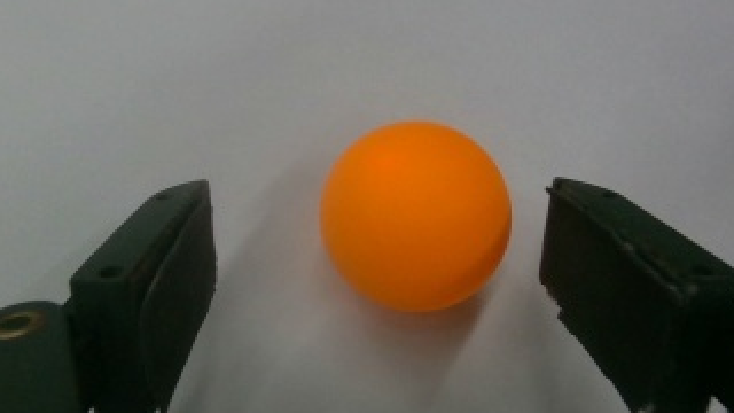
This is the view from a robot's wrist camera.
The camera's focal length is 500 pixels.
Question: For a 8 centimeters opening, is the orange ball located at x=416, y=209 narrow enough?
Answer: Yep

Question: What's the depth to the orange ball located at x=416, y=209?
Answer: Approximately 0.09 meters

